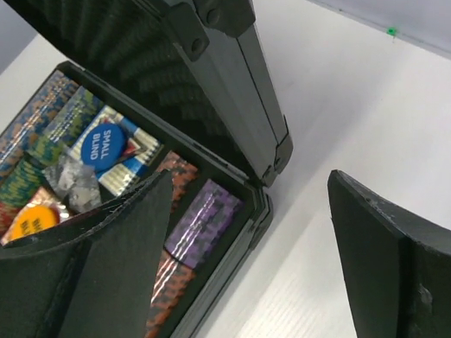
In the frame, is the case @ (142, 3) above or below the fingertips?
Above.

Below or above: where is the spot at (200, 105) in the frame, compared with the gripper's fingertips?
Above.

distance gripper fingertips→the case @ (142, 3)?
81 mm.

